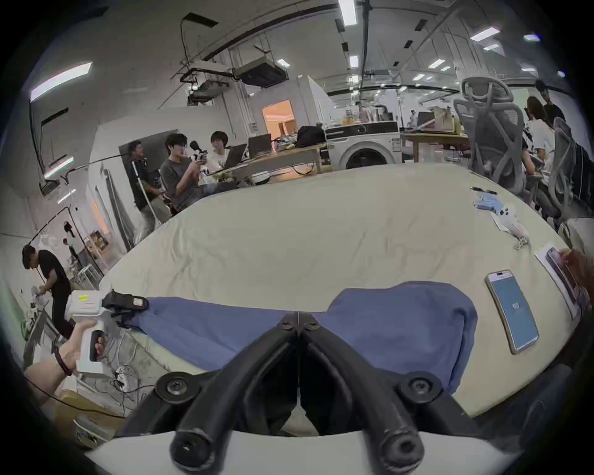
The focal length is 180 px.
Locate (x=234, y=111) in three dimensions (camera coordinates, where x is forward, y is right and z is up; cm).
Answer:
(487.2, -219.4, 444.0)

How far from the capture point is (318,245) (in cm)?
39.8

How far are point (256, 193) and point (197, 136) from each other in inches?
203.42

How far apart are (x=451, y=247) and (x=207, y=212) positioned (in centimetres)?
107.1

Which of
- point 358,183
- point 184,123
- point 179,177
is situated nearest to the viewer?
point 358,183

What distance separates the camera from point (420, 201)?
0.455 meters

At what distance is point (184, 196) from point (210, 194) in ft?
0.909

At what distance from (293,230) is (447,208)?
46.4 cm

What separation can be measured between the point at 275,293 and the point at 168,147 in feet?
6.319

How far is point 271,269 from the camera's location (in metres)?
0.365

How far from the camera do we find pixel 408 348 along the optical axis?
0.139m

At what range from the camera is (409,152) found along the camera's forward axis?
1102mm

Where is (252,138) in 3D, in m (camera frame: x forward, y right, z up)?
(1.473, -0.427, 0.953)

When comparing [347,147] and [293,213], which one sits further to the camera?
[347,147]

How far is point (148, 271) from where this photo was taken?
1.613 feet

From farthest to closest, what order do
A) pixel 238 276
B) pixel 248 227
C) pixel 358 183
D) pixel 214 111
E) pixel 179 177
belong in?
pixel 214 111 > pixel 179 177 > pixel 358 183 > pixel 248 227 > pixel 238 276

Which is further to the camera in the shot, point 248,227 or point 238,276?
point 248,227

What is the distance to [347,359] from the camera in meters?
0.066

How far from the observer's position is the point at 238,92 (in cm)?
456.6

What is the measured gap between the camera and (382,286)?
0.845ft

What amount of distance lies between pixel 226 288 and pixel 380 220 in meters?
0.404

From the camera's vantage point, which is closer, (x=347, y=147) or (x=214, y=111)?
(x=347, y=147)

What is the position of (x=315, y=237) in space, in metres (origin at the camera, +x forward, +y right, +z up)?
(0.433, 0.045, 0.002)
